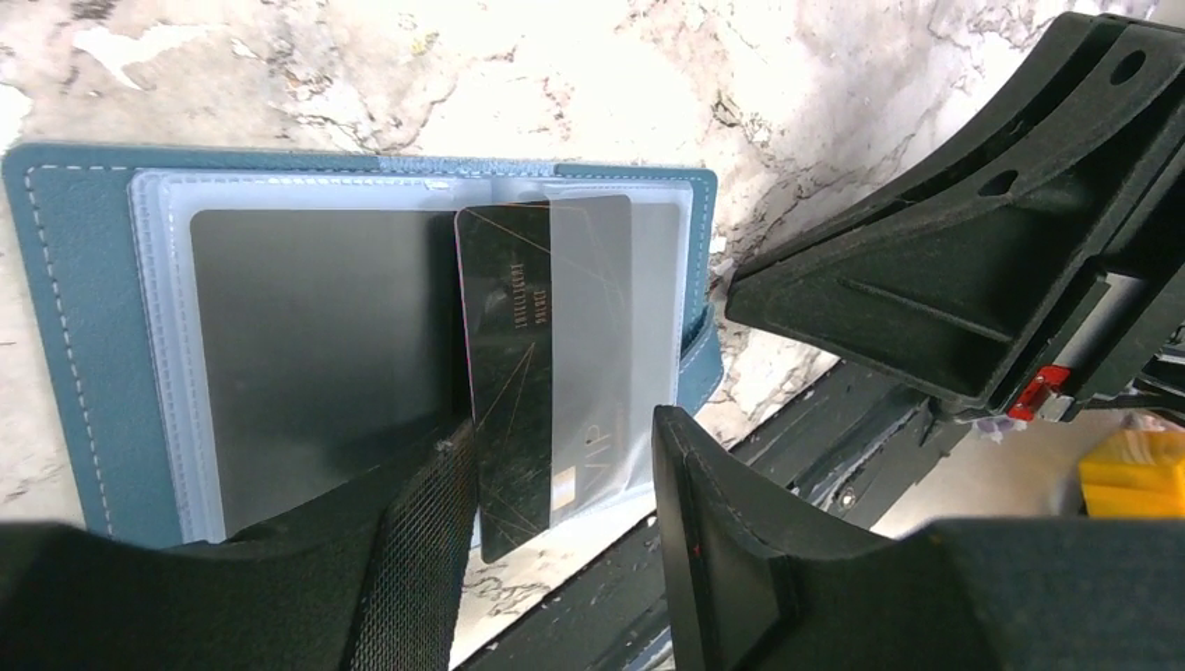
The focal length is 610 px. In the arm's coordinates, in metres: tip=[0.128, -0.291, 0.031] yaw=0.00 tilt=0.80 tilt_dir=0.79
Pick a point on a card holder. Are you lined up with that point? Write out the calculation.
Card holder: pixel (88, 252)
Going straight down, the gripper lands at: (542, 401)
Gap right in the image ≈ -0.084 m
Gap up in the image ≈ 0.048 m
Image right, in the arm's axes = (cos(yaw), sin(yaw)) = (cos(0.00), sin(0.00)) = (1.000, 0.000)
Image up, in the arm's axes = (-sin(yaw), cos(yaw)) = (0.000, 1.000)
Move = gap right × image right + gap up × image up = -0.084 × (1.000, 0.000) + 0.048 × (0.000, 1.000) = (-0.084, 0.048) m
New position = tip + move = (0.128, -0.291) + (-0.084, 0.048) = (0.044, -0.243) m
Distance to move = √((-0.084)² + 0.048²) = 0.097 m
Lined up (within 0.02 m)? 0.097 ≥ 0.02, so no
